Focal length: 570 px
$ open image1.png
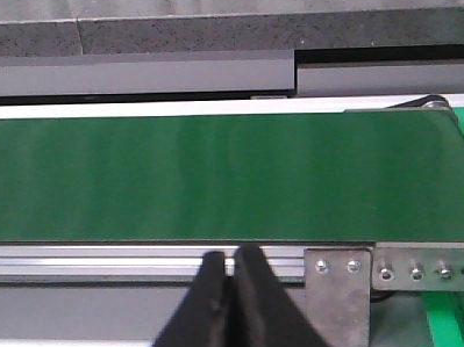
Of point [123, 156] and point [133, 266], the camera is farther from point [123, 156].
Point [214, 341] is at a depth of 8.1 centimeters.
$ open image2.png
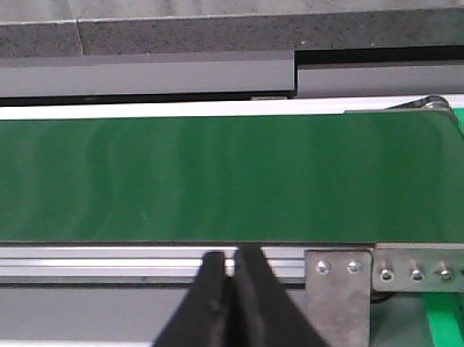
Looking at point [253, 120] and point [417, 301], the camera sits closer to point [417, 301].
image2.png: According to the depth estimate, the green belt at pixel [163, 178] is 36.0 centimeters from the camera.
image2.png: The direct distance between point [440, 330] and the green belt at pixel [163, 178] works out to 17.8 centimeters.
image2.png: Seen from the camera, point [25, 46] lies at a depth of 59.2 centimeters.
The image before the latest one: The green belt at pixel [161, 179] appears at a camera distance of 35.8 centimeters.
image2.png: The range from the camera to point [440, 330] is 29.9 centimeters.
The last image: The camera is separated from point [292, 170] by 35.9 centimeters.
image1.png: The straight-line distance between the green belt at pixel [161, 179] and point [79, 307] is 9.5 centimeters.
